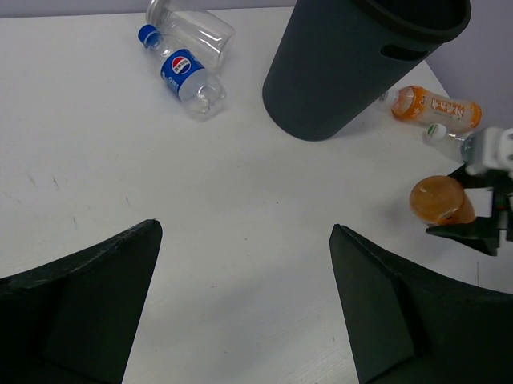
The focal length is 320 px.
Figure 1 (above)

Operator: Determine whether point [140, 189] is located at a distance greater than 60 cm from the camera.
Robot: No
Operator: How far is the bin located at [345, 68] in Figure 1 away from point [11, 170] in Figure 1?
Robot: 41.3 cm
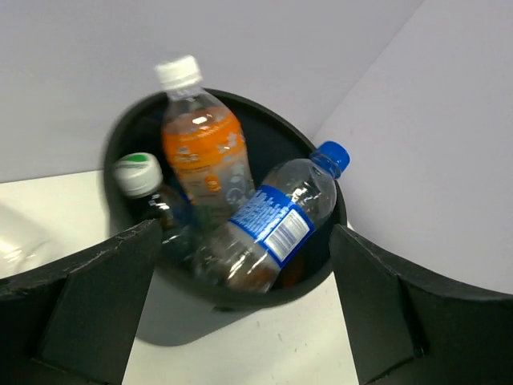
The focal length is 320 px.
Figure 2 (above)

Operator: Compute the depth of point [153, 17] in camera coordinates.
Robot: 31.5 cm
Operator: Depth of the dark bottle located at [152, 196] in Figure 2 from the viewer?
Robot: 23.5 cm
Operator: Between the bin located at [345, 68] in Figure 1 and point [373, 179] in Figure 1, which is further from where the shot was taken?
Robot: Point [373, 179] in Figure 1
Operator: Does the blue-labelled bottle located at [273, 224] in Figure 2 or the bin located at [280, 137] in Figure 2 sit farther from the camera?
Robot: The bin
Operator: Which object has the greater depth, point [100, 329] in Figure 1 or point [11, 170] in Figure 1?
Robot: Point [11, 170] in Figure 1
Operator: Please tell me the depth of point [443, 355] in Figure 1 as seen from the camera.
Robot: 6.2 cm
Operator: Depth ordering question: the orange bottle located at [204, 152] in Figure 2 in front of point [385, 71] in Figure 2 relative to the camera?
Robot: Yes
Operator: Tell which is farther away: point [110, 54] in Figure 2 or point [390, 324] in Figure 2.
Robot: Point [110, 54] in Figure 2
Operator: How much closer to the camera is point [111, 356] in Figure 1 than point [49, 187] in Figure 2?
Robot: 31.2 cm
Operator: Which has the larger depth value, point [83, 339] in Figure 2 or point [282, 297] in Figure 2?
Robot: Point [282, 297] in Figure 2
